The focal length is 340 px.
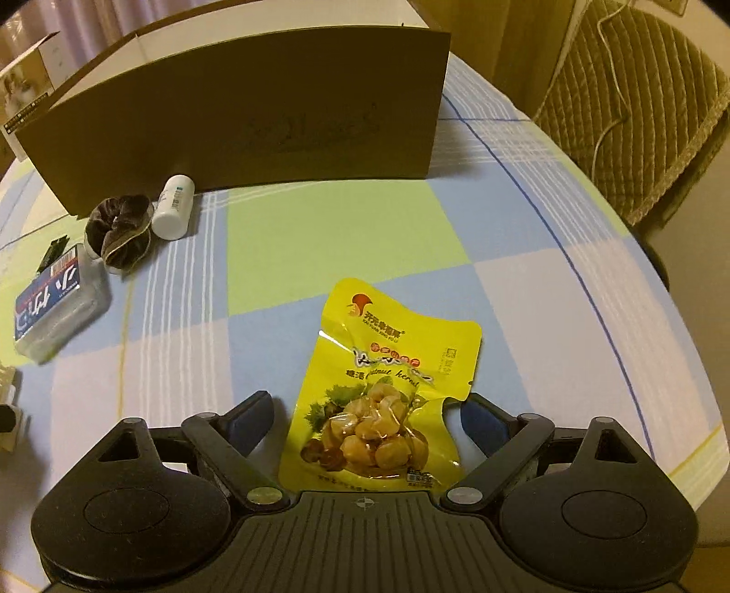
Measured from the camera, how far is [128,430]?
72 millimetres

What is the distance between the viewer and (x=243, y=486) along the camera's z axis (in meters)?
0.06

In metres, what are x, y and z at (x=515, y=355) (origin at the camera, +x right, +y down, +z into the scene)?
(0.082, 0.021, 0.173)

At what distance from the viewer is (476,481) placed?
63 millimetres

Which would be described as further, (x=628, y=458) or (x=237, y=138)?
(x=237, y=138)

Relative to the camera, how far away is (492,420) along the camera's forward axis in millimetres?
111

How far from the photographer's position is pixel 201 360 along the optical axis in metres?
0.17

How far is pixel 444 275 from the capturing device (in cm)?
19.7

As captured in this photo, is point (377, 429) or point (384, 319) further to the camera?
point (384, 319)

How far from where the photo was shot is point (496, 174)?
0.805ft

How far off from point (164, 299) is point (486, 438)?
19.6 cm

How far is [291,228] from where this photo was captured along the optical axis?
0.22m

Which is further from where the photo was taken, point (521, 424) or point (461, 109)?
point (461, 109)

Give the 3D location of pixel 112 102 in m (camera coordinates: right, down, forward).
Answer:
(-0.168, -0.143, 0.146)

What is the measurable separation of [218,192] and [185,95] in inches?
3.52

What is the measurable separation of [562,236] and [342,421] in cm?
20.3

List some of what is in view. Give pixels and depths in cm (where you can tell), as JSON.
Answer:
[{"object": "quilted cushion", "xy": [639, 100]}, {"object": "yellow chestnut packet", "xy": [383, 392], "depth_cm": 13.2}, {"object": "cardboard box", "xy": [256, 122], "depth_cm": 18.8}]

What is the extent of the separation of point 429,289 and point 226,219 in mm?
148
